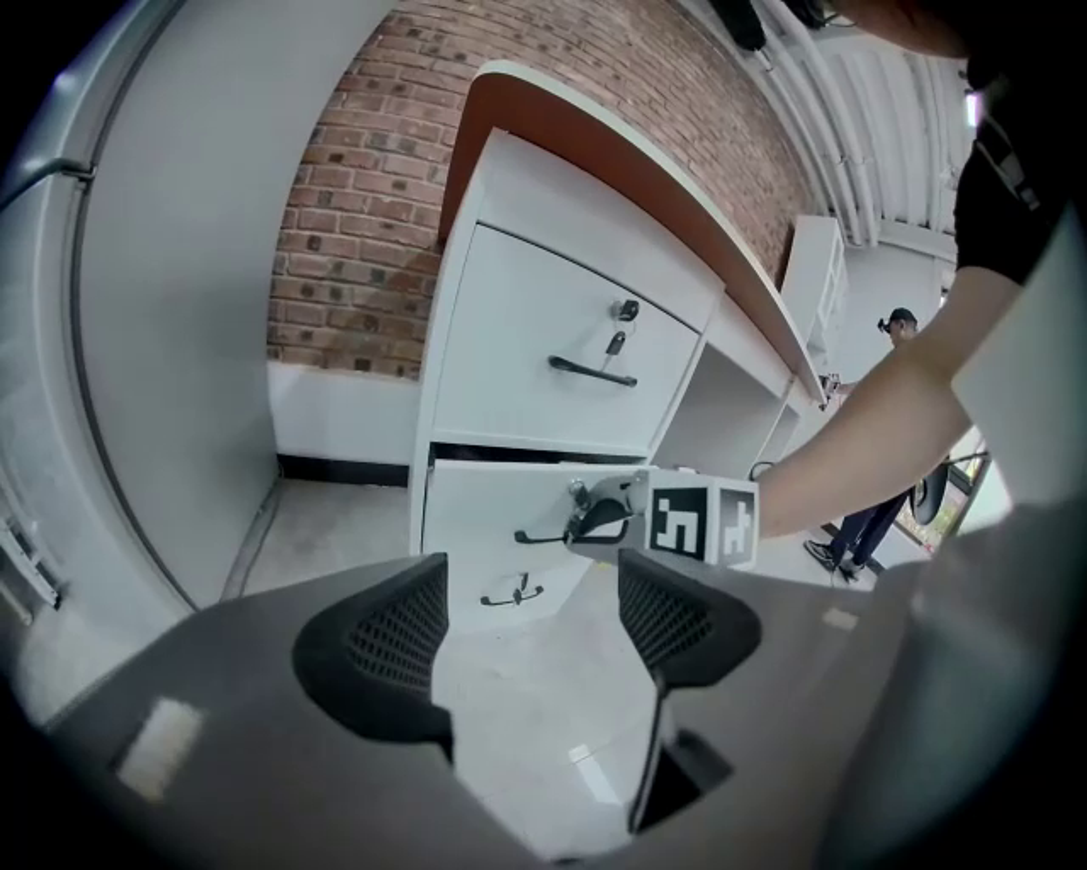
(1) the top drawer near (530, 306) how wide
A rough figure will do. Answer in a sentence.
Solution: That'd be about 18 cm.
